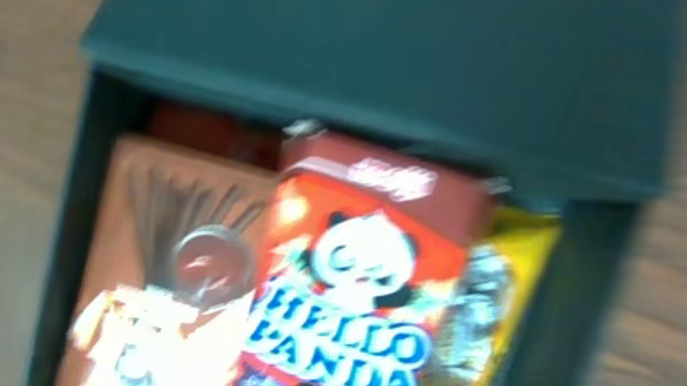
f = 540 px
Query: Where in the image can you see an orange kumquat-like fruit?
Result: This image doesn't seem to have an orange kumquat-like fruit in it.
Query: In the actual world, the Hello Panda box at (368, 296) is how far from the point at (468, 150)?
Result: 57 millimetres
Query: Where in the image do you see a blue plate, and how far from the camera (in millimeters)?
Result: No blue plate in view, so I can't say.
Query: The point at (5, 378) vs the lid at (410, 47), which is nearer the lens?
Result: The lid at (410, 47)
Query: Camera-to-point at (268, 293) range?
Result: 180 millimetres
Query: Find the distance between the point at (57, 79) and the camera.
Result: 273 millimetres
